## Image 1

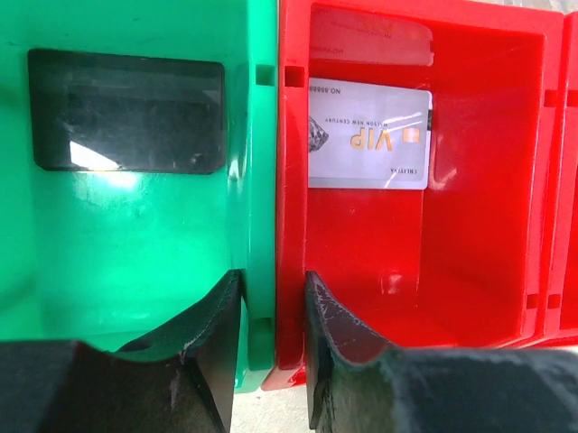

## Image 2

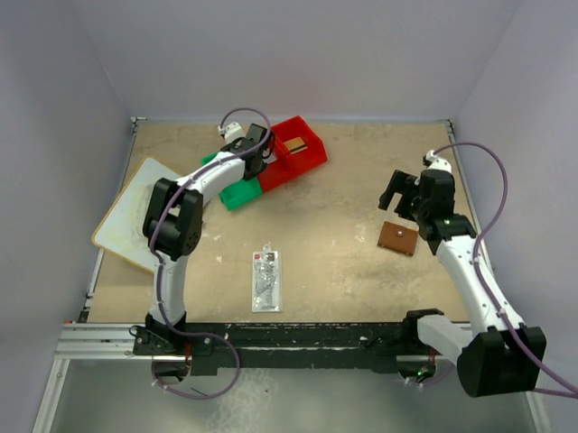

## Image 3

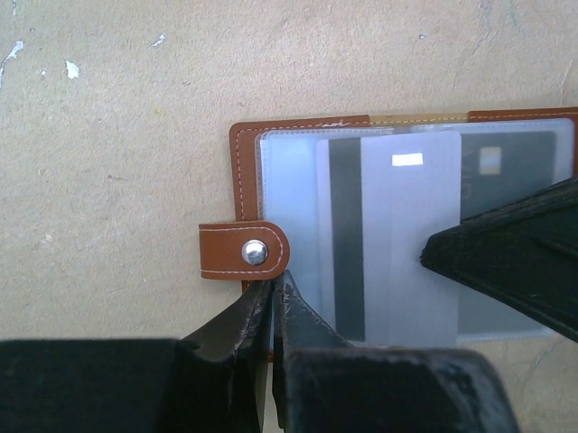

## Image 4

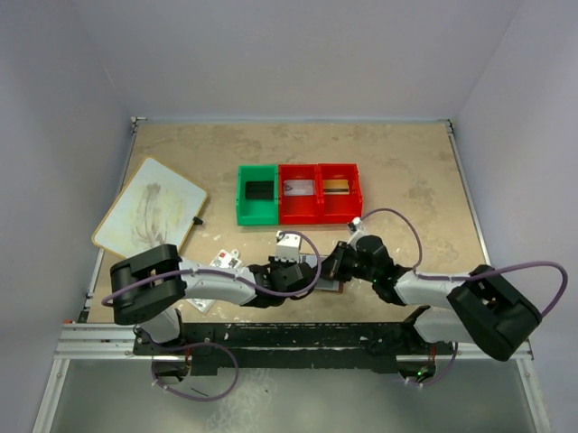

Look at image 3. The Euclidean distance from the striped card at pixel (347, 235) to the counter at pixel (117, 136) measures 0.105 meters.
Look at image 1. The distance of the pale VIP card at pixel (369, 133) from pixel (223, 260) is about 0.108 meters.
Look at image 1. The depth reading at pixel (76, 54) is 0.167 meters.
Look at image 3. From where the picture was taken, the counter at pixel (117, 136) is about 0.145 meters away.
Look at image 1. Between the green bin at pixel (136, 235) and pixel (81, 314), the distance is 0.051 meters.
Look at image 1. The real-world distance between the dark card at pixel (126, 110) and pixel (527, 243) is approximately 0.201 meters.
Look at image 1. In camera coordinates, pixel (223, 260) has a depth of 0.198 meters.
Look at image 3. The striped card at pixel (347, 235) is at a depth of 0.151 meters.
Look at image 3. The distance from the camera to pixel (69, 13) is 0.141 meters.
